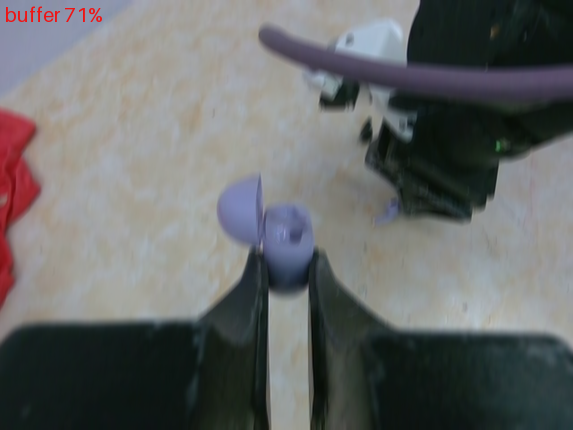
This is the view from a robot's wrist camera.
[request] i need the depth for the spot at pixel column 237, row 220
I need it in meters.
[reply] ~0.131 meters
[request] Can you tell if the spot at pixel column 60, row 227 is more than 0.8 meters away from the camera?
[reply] no
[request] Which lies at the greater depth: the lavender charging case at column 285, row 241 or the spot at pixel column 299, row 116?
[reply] the spot at pixel column 299, row 116
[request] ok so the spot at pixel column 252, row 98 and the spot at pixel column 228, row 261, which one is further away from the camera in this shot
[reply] the spot at pixel column 252, row 98
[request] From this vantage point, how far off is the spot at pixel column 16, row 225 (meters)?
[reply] ~0.383 meters
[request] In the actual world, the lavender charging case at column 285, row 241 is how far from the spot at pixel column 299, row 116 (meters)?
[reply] ~0.311 meters
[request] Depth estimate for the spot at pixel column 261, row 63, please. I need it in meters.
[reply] ~0.461 meters
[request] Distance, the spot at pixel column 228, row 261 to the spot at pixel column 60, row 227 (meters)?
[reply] ~0.196 meters
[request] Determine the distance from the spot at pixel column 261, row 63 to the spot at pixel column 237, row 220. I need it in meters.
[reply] ~0.388 meters
